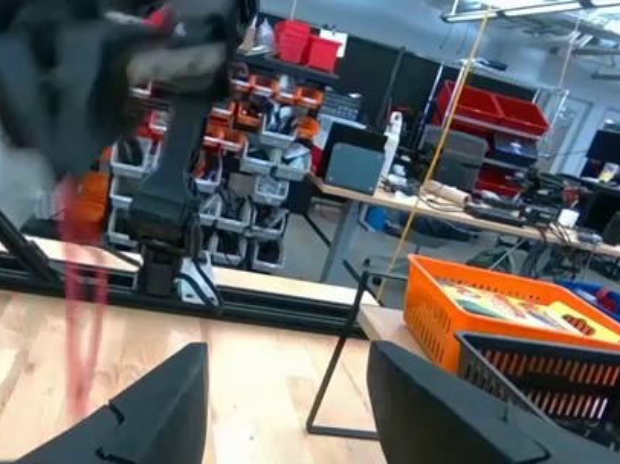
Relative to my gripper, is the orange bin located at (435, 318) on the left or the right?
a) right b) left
a
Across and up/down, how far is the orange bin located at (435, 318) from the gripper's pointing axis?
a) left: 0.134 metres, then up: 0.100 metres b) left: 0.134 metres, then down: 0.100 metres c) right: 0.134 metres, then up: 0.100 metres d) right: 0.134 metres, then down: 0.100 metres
d
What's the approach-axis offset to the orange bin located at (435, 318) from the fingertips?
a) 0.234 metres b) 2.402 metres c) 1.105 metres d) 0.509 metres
a
